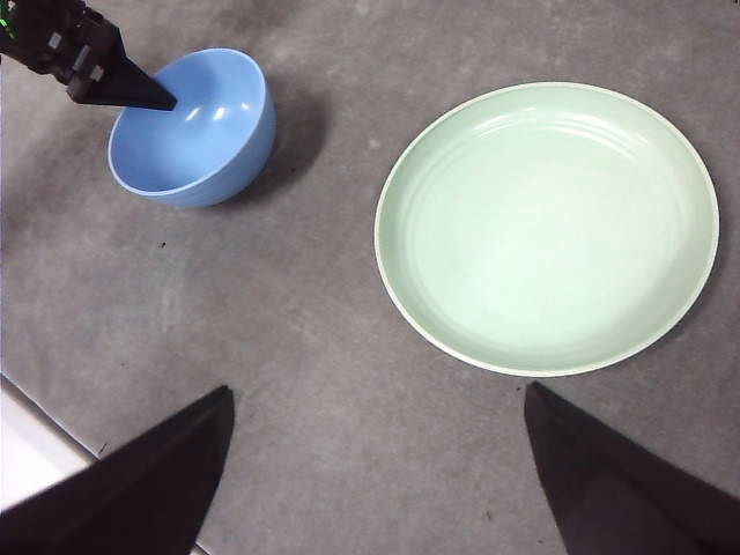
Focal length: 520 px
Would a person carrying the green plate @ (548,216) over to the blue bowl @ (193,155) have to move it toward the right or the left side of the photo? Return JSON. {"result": "left"}
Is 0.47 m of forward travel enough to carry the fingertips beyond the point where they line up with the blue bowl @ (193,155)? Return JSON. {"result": true}
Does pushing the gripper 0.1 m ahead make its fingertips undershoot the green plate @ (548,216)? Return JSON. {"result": true}
